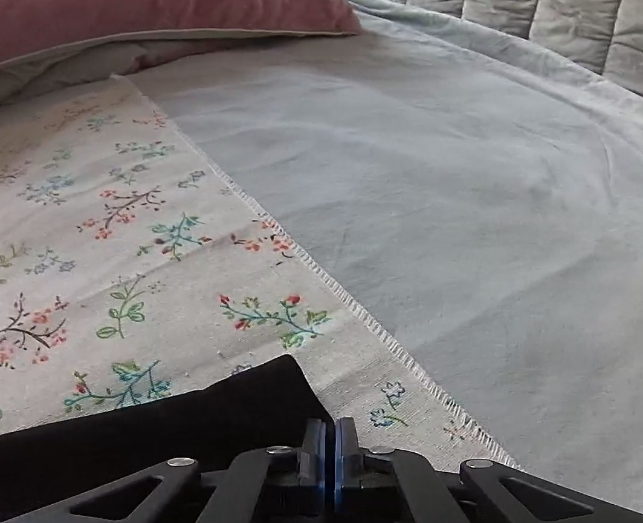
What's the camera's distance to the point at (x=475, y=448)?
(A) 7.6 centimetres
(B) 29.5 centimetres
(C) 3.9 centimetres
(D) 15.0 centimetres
D

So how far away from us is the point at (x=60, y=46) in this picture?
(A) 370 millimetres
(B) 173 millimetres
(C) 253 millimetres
A

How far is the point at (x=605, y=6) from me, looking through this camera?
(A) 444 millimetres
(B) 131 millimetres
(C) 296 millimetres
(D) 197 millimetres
A

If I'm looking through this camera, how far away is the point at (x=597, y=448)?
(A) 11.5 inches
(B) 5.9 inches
B

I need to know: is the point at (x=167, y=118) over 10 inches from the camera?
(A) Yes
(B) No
A

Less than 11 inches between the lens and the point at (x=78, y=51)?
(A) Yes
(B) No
B

